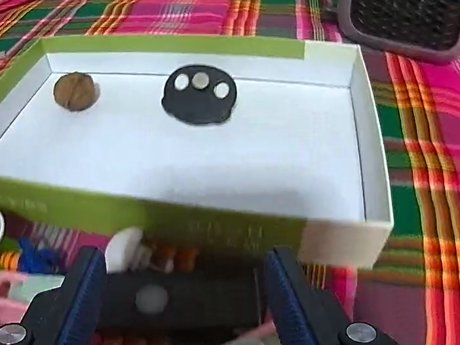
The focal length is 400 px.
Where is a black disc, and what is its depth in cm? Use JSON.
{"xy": [199, 96], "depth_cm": 24.9}
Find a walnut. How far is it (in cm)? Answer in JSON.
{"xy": [76, 92], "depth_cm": 26.6}
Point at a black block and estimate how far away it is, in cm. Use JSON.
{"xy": [185, 300], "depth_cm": 15.0}
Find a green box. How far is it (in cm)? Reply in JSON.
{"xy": [375, 134], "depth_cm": 19.1}
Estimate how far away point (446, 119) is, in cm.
23.7
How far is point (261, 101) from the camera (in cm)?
26.3
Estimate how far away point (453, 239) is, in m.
0.172
